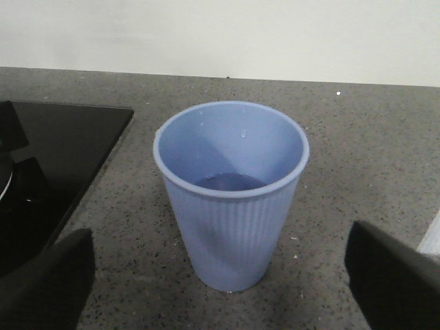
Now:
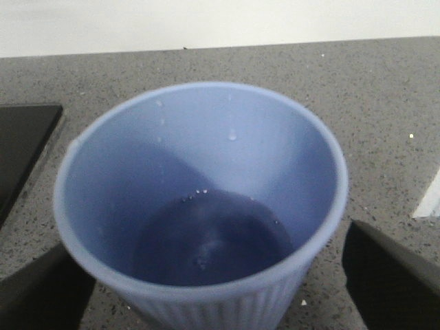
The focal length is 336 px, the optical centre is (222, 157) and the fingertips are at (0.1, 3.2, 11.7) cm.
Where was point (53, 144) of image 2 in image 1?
[125, 136]
